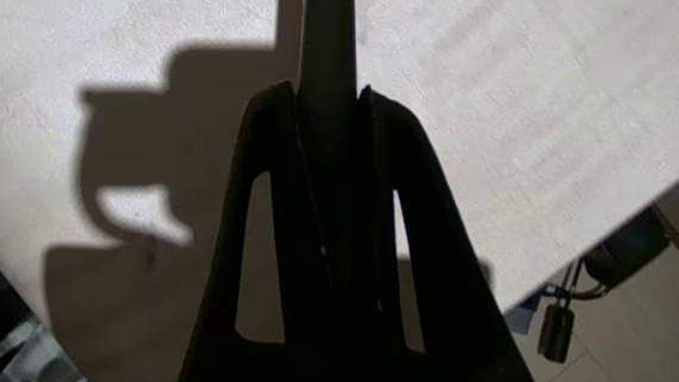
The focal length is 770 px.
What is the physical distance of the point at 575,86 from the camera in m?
0.209

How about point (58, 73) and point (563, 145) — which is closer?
point (58, 73)

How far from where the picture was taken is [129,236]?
194 mm

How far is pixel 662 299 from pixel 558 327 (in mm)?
153

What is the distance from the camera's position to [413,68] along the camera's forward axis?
0.201 meters

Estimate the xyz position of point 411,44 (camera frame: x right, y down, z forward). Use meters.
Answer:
(0.018, -0.038, 0.200)

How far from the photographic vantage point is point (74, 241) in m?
0.193

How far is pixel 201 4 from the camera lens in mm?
190

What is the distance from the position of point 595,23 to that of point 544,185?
4.4 centimetres

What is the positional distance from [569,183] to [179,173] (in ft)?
0.336

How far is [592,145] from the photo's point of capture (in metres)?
0.211

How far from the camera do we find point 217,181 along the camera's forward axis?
19.6 centimetres

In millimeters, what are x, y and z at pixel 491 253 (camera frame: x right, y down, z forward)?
(39, 16, 210)

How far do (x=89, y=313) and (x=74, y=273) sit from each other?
11 mm

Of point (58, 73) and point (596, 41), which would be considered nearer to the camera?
point (58, 73)

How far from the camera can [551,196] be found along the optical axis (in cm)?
21.1

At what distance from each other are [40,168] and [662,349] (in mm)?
1025

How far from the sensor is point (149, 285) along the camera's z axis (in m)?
0.197

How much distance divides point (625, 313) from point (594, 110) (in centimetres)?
90.8

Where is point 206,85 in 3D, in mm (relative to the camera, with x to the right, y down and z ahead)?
(-34, -27, 192)
